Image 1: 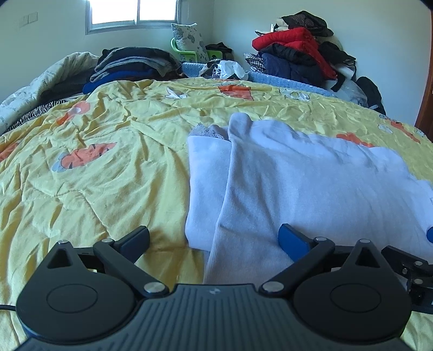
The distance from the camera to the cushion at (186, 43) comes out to 166.3 cm.
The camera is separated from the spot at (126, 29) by 146.2 cm.
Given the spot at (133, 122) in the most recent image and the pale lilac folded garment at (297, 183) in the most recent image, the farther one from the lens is the spot at (133, 122) in the most recent image.
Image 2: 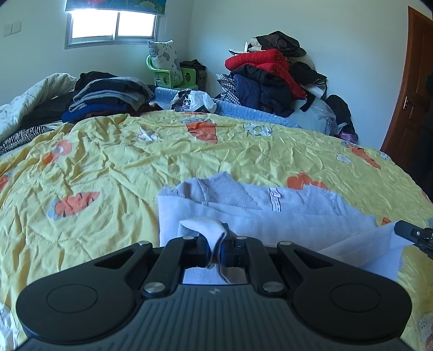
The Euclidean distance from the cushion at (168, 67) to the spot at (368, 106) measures 208.7 cm.
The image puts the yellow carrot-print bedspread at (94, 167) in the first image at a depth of 20.5 cm.
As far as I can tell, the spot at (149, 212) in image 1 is 16.1 cm from the camera.
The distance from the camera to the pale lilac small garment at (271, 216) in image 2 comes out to 29.3 cm.
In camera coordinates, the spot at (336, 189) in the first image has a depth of 18.5 cm.
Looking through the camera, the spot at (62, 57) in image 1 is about 113.7 cm away.
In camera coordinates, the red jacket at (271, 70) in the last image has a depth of 129.5 cm.
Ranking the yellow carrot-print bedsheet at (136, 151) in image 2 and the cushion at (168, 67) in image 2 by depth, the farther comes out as the cushion.
